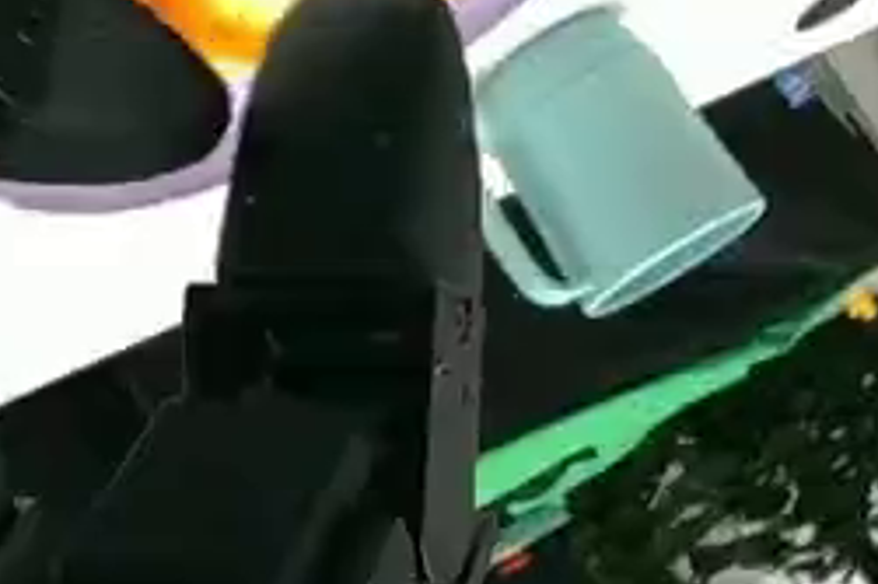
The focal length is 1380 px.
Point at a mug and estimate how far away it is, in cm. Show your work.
Pixel: (631, 194)
Edges: (512, 52), (667, 285)
Span in pixels = sqrt((667 - 512)**2 + (285 - 52)**2) = 280 px
Physical span ~ 10.9 cm
Distance from the camera = focal length * physical span / span in pixels = 1380 * 10.9 / 280 = 53.7 cm
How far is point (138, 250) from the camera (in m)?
0.49
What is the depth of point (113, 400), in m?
0.91
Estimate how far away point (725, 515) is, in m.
4.13
